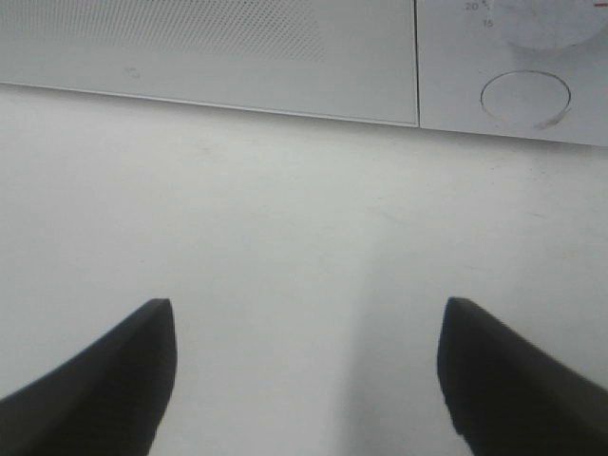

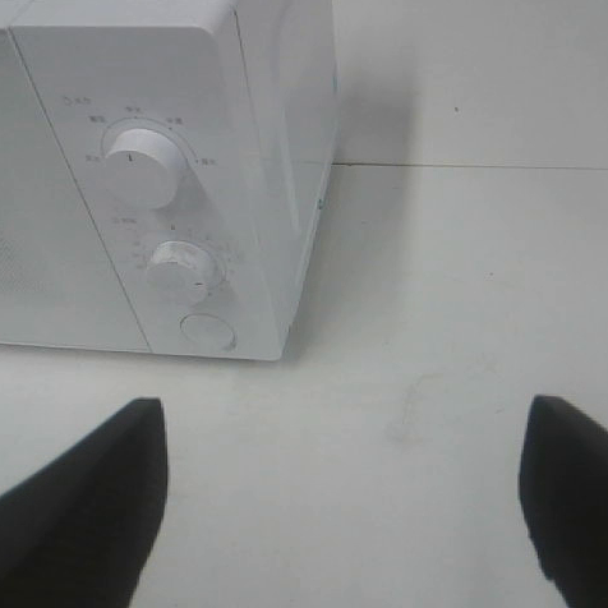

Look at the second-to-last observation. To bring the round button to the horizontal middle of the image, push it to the left.
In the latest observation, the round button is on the left.
